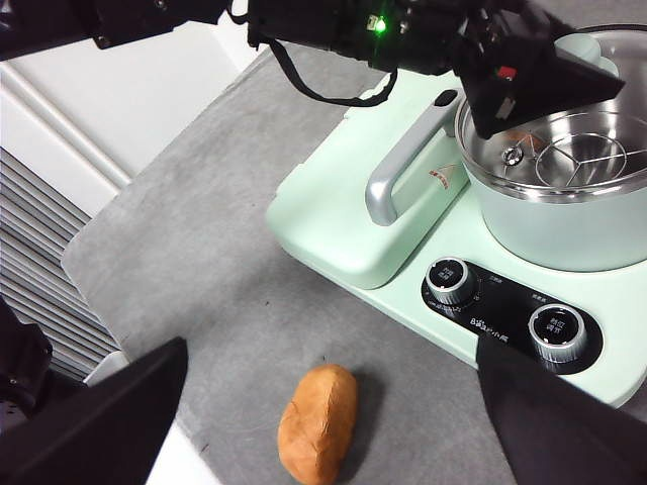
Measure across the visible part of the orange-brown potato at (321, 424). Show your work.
Real size ≈ 6.0 cm
Endpoints: (284, 411), (352, 436)
Size in the image = √((352 - 284)² + (436 - 411)²) = 72 px
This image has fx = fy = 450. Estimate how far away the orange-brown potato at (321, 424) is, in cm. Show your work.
Depth = focal length · real size / size in the image = 450 · 6.0 / 72 = 37.5 cm
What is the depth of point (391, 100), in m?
0.494
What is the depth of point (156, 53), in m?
1.443
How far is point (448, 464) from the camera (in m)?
0.344
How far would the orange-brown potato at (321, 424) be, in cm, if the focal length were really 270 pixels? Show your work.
Depth = focal length · real size / size in the image = 270 · 6.0 / 72 = 22.5 cm
